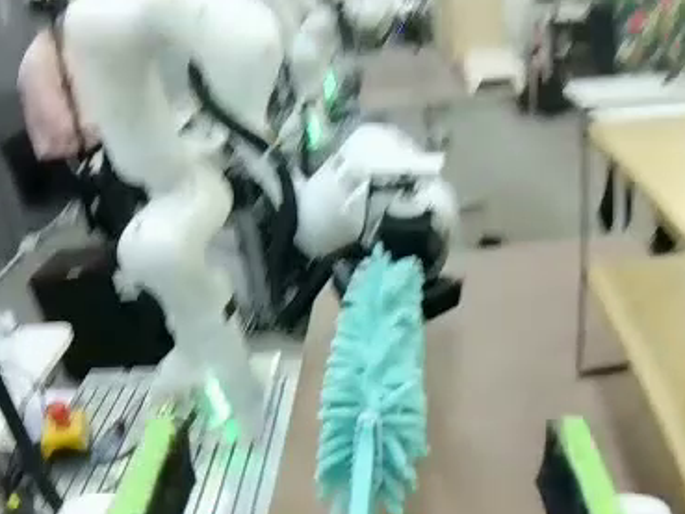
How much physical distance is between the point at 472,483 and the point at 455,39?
85.40 inches

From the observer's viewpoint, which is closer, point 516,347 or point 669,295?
point 669,295

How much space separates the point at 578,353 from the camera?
2.820 feet

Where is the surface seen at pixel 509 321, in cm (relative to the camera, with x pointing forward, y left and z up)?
(98.5, -24.8, -9.7)

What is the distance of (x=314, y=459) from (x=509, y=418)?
0.805 feet

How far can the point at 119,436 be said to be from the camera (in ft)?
3.29

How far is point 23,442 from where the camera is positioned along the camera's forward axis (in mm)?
846

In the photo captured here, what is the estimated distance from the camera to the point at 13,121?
398.6 centimetres

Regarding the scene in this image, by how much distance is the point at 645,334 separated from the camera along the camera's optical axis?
0.67 m

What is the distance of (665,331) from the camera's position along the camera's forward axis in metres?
0.67

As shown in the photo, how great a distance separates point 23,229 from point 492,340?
381.4cm

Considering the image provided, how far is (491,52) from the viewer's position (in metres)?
2.54

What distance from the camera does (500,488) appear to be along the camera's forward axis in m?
0.70

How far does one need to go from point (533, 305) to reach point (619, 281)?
0.735ft

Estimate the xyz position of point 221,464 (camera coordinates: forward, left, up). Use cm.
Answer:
(98.1, 17.9, -31.5)

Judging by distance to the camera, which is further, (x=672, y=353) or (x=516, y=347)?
(x=516, y=347)

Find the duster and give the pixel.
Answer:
(374, 388)
